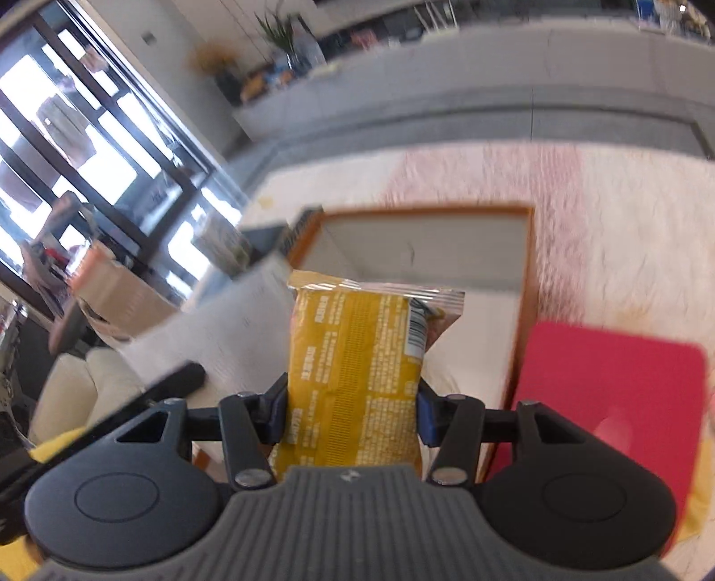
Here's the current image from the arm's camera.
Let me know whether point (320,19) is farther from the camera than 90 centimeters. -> yes
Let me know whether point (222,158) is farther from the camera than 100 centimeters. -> yes
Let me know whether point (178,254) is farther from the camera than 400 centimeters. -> no
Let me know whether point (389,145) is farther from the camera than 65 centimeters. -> yes
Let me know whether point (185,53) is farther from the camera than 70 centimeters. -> yes
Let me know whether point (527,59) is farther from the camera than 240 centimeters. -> no
